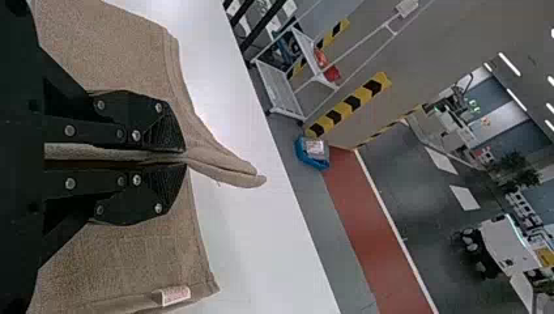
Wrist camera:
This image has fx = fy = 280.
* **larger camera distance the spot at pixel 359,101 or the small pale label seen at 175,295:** the spot at pixel 359,101
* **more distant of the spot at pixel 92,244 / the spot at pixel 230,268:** the spot at pixel 230,268
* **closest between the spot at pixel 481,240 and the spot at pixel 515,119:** the spot at pixel 481,240
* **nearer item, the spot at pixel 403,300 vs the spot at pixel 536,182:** the spot at pixel 403,300
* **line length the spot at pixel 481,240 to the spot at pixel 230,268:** 16 feet
